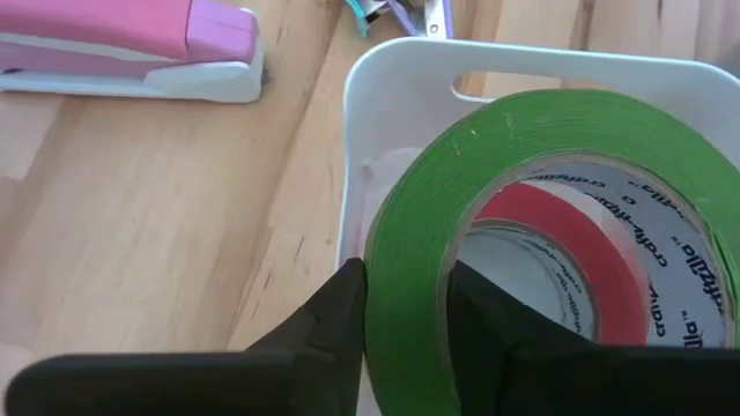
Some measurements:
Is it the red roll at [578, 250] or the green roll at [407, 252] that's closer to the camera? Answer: green roll
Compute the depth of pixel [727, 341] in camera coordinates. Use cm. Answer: 9.9
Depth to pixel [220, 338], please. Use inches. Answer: 7.3
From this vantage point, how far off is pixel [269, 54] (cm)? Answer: 21.9
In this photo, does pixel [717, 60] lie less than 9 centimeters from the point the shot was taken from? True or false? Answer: false
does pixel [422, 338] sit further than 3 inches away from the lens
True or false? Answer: true
